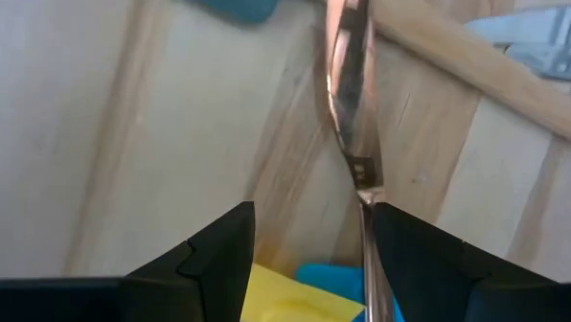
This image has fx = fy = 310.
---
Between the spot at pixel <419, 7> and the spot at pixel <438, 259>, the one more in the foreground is the spot at pixel <438, 259>.
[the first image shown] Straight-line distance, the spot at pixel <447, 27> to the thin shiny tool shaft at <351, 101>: 2.2 inches.
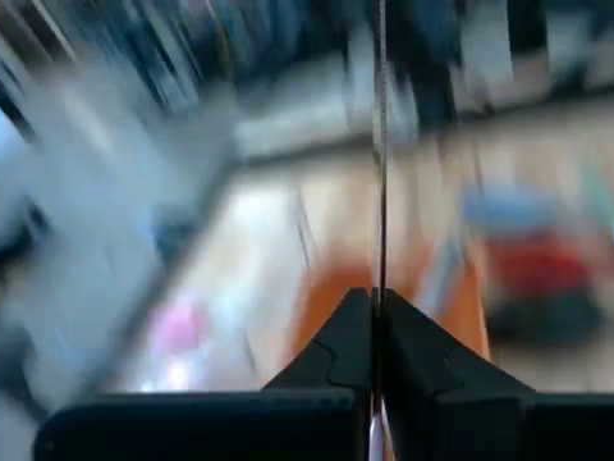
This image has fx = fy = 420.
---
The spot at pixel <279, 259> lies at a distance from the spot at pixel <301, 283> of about 2.5 inches.
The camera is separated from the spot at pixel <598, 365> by 11.5 inches.
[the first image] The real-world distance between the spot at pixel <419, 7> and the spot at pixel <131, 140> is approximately 5.0 inches.
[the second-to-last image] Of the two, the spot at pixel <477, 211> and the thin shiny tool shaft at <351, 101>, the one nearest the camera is the thin shiny tool shaft at <351, 101>.
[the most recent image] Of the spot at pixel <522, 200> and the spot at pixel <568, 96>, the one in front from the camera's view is the spot at pixel <522, 200>.
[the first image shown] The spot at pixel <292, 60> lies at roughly 4.8 inches from the camera.
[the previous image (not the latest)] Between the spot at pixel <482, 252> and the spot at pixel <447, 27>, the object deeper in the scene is the spot at pixel <447, 27>.
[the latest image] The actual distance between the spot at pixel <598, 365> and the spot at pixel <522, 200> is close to 8.4 inches.
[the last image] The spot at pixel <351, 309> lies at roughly 3.5 inches from the camera.
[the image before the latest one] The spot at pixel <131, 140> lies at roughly 4.5 inches from the camera.
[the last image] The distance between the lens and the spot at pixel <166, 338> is 19.1 inches.
